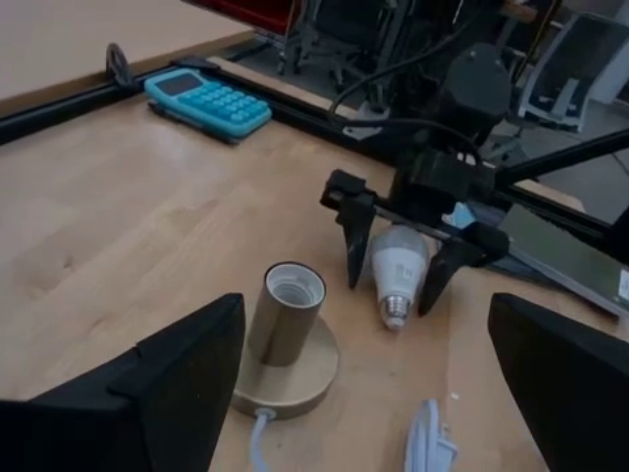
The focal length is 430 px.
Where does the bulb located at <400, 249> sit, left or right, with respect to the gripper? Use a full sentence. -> Compared with the jaws, the bulb located at <400, 249> is off to the right.
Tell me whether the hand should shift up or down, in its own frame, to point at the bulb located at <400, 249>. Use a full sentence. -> To aim directly at the bulb located at <400, 249>, the end effector must shift, in its own frame, down.
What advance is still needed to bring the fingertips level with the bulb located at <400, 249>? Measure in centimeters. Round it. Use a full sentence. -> The forward distance from the fingertips along the gripper's pointing direction to the bulb located at <400, 249> is 27 centimeters.
